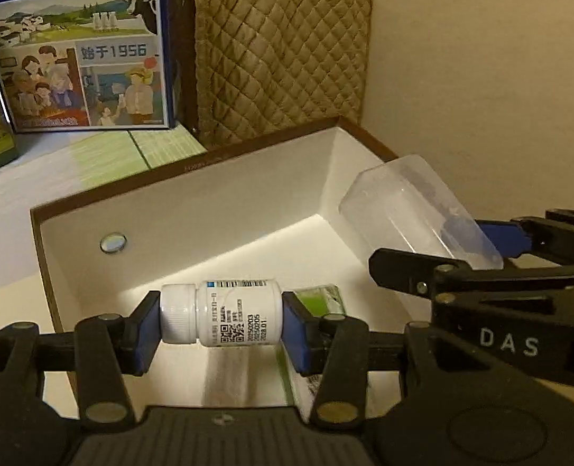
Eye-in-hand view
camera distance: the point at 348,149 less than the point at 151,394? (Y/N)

N

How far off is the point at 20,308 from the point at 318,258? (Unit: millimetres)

roughly 270 millimeters

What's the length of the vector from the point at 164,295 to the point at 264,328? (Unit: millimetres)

roughly 38 millimeters

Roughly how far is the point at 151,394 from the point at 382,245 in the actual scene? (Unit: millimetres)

roughly 191 millimeters

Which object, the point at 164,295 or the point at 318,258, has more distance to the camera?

the point at 318,258

